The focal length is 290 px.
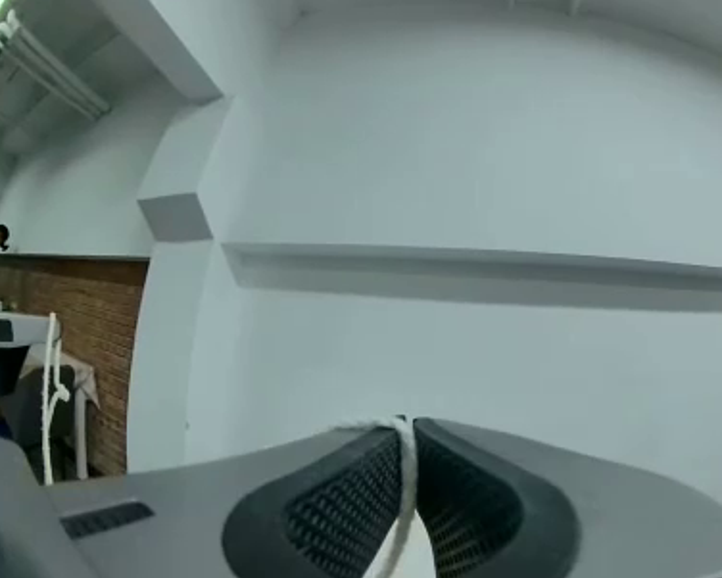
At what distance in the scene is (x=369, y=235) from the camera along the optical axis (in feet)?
3.340

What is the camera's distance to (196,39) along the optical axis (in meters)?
0.924

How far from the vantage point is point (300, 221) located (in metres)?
1.106

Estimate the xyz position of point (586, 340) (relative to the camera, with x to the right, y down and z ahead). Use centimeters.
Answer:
(81.3, 20.2, 86.7)

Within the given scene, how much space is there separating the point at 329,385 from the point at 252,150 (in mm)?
1087

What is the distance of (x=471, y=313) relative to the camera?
39.68 inches

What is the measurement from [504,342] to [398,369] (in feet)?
1.295

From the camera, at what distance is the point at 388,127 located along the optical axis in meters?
1.101

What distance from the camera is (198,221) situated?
1123 millimetres

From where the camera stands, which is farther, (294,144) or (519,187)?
(294,144)

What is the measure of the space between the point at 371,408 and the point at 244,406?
0.546 metres

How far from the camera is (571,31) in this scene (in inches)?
38.96

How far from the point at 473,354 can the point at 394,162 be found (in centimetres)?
78.0

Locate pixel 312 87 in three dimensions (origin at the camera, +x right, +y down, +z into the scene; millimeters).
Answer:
(-272, -993, 1277)

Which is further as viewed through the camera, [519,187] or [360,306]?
[360,306]

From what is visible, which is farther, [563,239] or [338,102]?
[338,102]

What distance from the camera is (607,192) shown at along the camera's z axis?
0.810 metres

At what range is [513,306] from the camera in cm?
96.9

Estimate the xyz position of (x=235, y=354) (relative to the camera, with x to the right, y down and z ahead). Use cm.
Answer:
(-54.7, 28.2, 123.5)

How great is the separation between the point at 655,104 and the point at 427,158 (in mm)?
1201

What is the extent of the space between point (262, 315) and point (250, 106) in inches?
38.37
